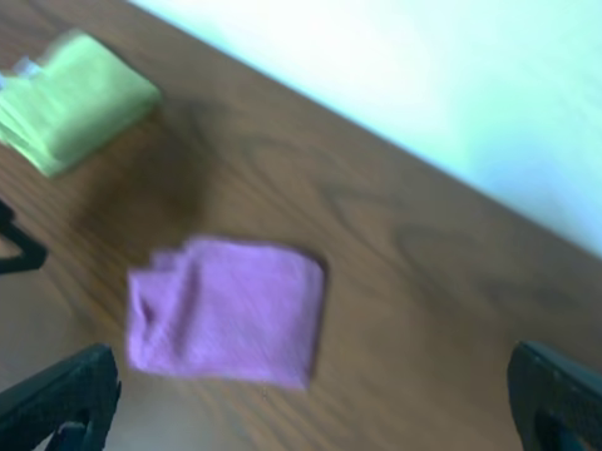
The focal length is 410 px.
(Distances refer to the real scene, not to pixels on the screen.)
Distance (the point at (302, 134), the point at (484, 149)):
21 cm
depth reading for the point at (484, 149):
44 cm
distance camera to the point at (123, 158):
45 cm
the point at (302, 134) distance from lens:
49 cm
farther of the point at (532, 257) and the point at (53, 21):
the point at (53, 21)
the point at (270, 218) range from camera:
44 cm
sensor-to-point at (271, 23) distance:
48 cm
